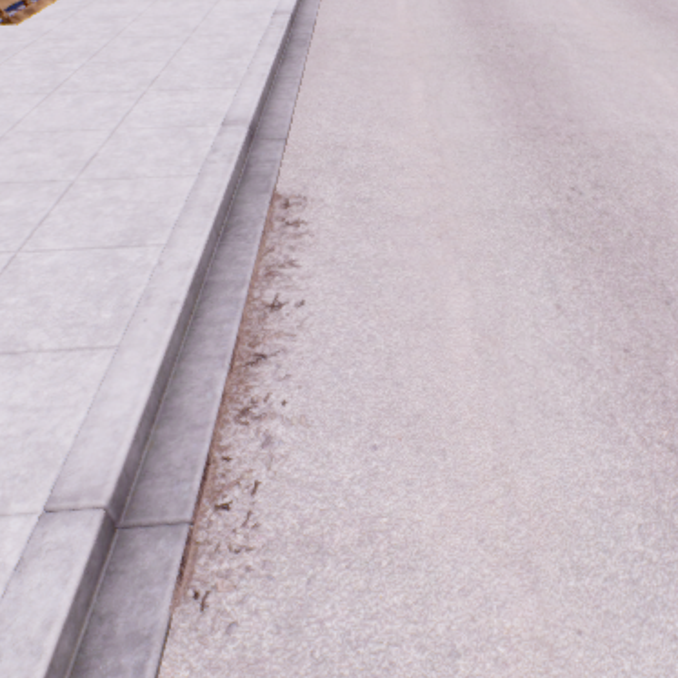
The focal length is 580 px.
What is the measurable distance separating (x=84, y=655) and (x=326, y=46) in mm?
9541

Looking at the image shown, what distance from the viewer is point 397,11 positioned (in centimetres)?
1136

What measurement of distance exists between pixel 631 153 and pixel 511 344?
3709 mm

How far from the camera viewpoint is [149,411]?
4092 mm

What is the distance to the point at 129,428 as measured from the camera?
3.87 m

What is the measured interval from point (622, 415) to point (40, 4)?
512 inches

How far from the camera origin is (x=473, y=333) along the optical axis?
177 inches

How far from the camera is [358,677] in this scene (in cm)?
298

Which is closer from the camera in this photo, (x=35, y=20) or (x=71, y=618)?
(x=71, y=618)

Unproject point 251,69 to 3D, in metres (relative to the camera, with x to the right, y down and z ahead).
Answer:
(-1.24, -3.96, 8.42)

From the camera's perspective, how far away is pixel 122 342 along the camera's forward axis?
174 inches

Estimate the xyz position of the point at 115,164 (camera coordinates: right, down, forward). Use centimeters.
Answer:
(-236, -192, 654)

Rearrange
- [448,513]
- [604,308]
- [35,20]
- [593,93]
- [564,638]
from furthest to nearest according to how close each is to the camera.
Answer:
1. [35,20]
2. [593,93]
3. [604,308]
4. [448,513]
5. [564,638]

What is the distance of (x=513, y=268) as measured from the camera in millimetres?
5034

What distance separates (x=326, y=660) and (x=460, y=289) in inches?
115

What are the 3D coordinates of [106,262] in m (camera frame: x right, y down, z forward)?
(-1.91, -0.68, 5.21)

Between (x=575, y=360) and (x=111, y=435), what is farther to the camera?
(x=575, y=360)

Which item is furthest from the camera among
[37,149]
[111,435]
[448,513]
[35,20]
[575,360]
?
[35,20]

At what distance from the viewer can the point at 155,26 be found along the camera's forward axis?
34.2 ft

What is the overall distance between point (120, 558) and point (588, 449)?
279cm

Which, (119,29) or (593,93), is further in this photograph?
(119,29)

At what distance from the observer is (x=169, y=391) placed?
4.34 meters

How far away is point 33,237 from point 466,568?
4.66m
